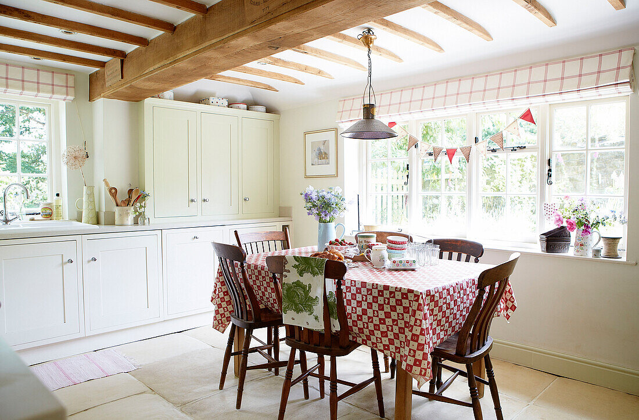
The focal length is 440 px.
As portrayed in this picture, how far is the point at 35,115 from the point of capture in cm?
394

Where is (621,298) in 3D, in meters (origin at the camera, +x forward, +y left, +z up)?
(2.79, -1.91, -0.56)

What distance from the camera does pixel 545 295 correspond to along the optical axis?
311 cm

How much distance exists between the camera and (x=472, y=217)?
12.0 feet

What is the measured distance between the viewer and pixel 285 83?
175 inches

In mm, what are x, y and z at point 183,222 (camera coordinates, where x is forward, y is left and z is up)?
(4223, 1300, -116)

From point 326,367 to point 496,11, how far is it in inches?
102

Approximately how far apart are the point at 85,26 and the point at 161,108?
1236mm

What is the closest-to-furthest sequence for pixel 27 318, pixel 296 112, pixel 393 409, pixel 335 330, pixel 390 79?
pixel 335 330 < pixel 393 409 < pixel 27 318 < pixel 390 79 < pixel 296 112

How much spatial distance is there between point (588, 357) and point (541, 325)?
33 centimetres

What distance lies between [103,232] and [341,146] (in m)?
2.26

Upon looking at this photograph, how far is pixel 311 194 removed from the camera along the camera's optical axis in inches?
116

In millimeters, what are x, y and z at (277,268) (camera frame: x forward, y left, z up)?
(2236, 210, -294)

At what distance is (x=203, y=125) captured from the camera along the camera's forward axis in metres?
4.36

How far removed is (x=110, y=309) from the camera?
359 cm

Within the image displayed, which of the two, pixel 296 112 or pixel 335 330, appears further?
pixel 296 112

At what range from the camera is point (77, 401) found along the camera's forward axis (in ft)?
8.82

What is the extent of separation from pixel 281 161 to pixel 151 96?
1.63 meters

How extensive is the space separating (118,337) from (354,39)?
9.87 feet

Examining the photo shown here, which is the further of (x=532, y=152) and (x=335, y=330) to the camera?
(x=532, y=152)

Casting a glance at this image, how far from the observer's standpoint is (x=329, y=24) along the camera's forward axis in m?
2.21

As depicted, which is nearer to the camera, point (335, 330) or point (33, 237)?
point (335, 330)

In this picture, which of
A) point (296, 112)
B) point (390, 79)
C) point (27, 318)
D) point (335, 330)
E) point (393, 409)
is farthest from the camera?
point (296, 112)
